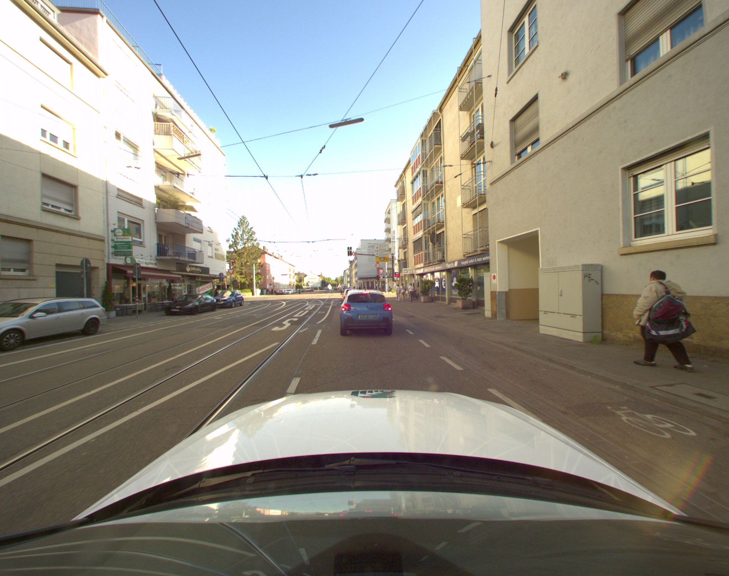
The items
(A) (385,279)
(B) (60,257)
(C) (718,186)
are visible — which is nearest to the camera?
(C) (718,186)

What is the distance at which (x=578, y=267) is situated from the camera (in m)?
6.50

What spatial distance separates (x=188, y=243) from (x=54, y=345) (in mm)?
18536

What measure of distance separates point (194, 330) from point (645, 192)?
14.5 metres

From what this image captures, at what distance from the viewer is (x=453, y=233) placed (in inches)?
714

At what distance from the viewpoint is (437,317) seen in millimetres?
12680

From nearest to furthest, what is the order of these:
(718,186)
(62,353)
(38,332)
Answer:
1. (718,186)
2. (62,353)
3. (38,332)

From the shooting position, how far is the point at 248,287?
7790 cm

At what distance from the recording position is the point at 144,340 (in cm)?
887

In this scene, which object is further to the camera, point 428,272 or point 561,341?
point 428,272

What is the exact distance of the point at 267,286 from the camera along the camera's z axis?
79912 mm

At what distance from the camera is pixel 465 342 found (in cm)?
737

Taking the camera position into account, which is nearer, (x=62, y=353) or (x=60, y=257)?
(x=62, y=353)

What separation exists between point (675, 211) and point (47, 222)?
896 inches

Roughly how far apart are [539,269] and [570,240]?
1.05 meters

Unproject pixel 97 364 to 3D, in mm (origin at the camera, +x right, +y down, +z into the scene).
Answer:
(-5897, 1667, 5905)

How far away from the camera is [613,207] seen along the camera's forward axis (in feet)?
20.3

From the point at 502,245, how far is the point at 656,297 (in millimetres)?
6679

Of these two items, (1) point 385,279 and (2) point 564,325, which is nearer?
(2) point 564,325

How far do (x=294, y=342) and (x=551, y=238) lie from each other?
315 inches

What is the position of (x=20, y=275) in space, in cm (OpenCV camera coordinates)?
(-1548, -46, 1209)

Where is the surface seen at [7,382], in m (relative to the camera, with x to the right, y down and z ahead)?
(-6.63, 1.73, 4.99)

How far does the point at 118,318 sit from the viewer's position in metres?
16.6
